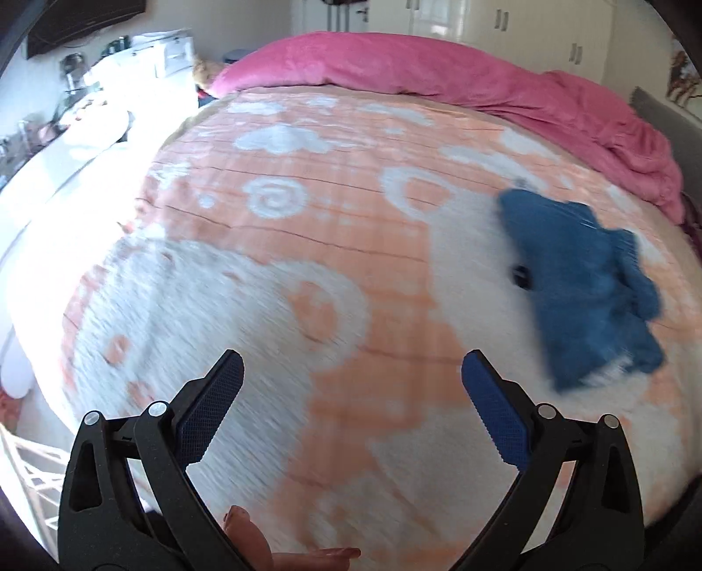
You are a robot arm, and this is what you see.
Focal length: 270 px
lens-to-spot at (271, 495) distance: 105 millimeters
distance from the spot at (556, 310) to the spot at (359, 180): 222 millimeters
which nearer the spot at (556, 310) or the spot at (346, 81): the spot at (556, 310)
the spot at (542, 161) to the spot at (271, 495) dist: 577 millimeters
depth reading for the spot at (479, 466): 113 millimeters
